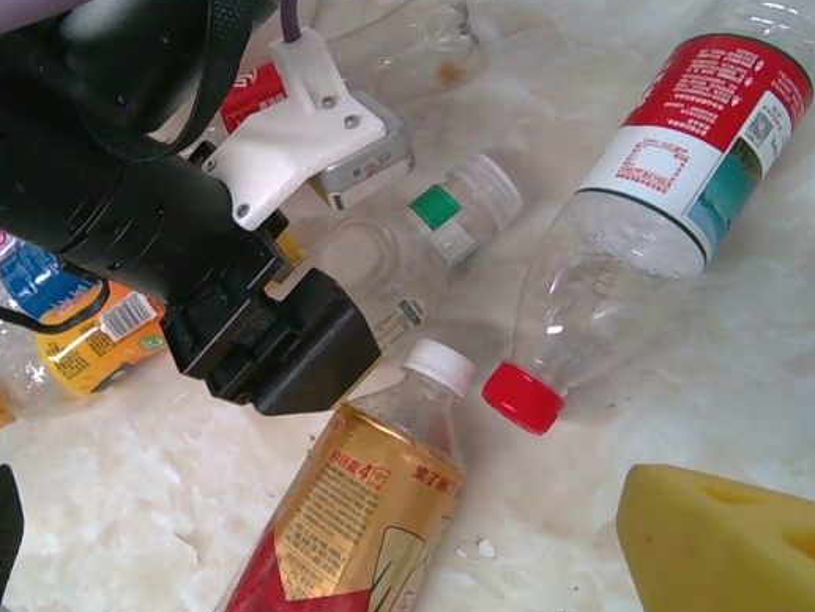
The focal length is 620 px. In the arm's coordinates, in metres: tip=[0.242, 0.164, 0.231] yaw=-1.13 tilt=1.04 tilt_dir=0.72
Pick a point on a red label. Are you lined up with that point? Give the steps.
Red label: at (662, 179)
Going straight down, the gripper lands at: (536, 574)
Gap right in the picture ≈ 0.084 m
Gap up in the picture ≈ 0.139 m
Picture right, in the arm's axes = (cos(yaw), sin(yaw)) = (cos(-1.13), sin(-1.13)) = (0.427, -0.904)
Picture up, in the arm's axes = (-sin(yaw), cos(yaw)) = (0.904, 0.427)
Move = gap right × picture right + gap up × picture up = 0.084 × (0.427, -0.904) + 0.139 × (0.904, 0.427) = (0.162, -0.017) m
Goal = tip + move = (0.242, 0.164) + (0.162, -0.017) = (0.404, 0.147) m
Distance to move = √(0.162² + (-0.017)²) = 0.163 m
Lined up (within 0.02 m)? 0.163 ≥ 0.02, so no
